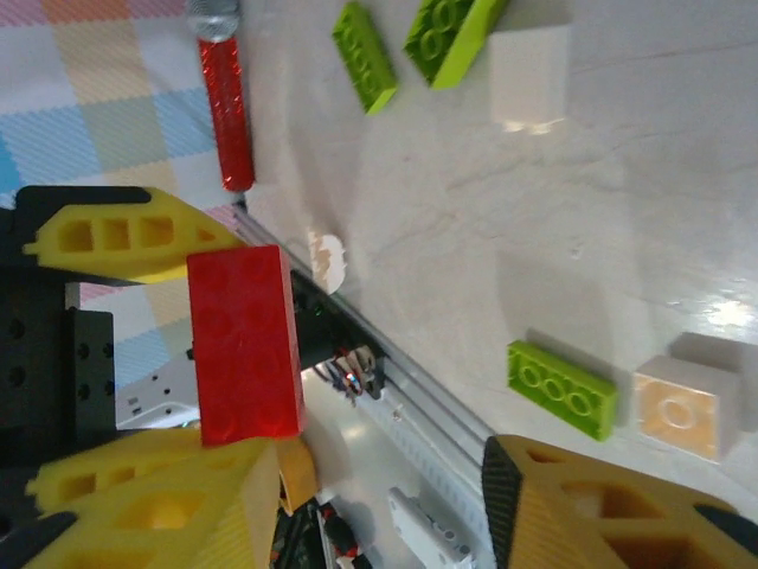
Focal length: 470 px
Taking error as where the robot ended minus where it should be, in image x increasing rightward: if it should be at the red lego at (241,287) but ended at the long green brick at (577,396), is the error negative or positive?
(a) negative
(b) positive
(b)
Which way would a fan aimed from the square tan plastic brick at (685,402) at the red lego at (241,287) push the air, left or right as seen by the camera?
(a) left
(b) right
(a)
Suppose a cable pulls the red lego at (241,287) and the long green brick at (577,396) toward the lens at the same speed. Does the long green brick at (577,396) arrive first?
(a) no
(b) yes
(a)
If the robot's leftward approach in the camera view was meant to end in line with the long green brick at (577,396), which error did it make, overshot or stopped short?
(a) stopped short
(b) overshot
(b)
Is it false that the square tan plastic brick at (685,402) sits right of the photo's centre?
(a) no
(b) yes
(a)
